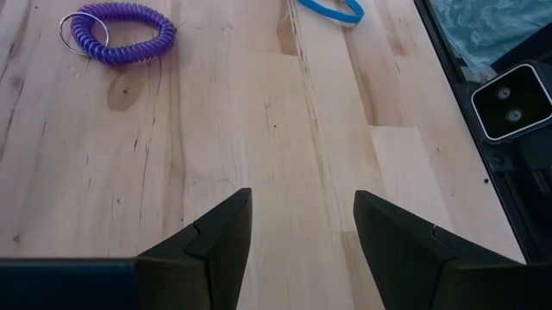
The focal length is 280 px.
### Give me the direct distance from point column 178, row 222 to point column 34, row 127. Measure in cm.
~8.5 cm

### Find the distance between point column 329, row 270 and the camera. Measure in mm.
~147 mm

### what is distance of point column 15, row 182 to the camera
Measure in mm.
~124 mm

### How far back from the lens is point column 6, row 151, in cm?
~12.8 cm

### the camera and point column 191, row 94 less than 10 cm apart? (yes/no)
no

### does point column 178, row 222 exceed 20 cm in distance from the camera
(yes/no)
no

